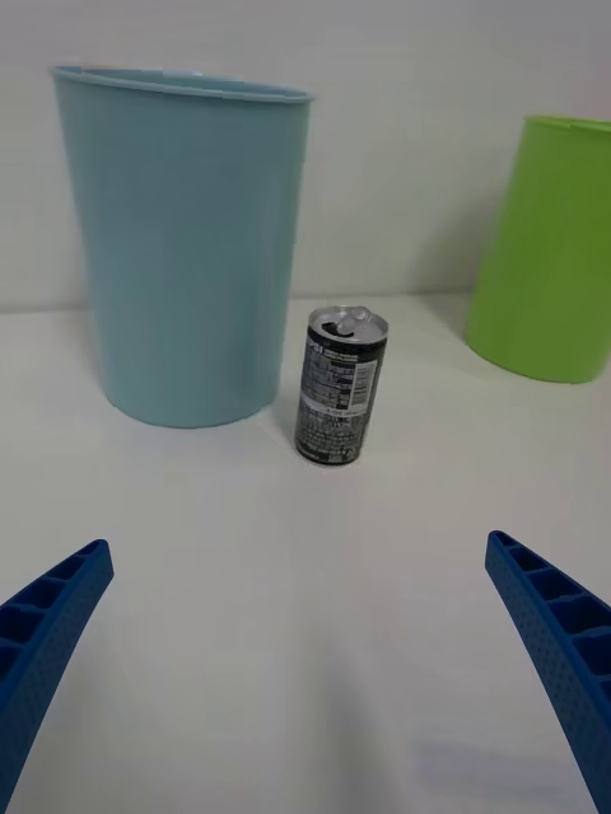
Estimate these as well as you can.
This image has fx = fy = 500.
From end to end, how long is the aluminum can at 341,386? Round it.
11 cm

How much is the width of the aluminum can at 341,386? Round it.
5 cm

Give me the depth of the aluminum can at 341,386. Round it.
32 cm

